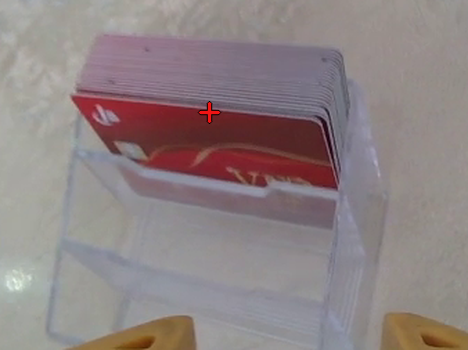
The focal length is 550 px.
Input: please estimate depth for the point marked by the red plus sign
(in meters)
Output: 0.156 metres
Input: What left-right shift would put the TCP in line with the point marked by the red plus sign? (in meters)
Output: Left by 0.023 metres
